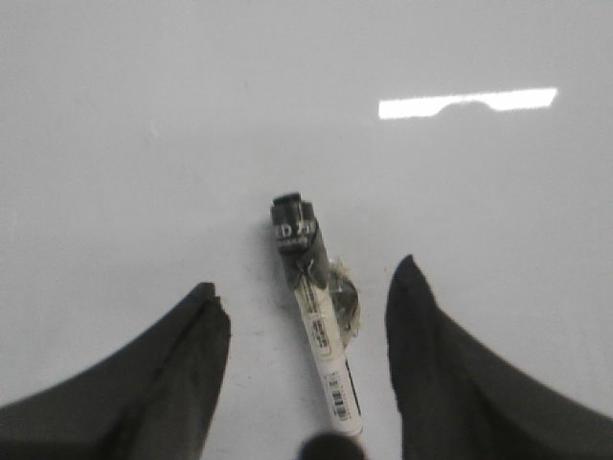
In the actual world, the surface at (192, 110) is how far from the surface at (391, 33)? -> about 98 millimeters
Compute the depth of the surface at (362, 372) in camera coordinates. -> about 243 millimeters
How far back from the lens is the surface at (256, 34)? -> about 215 millimeters
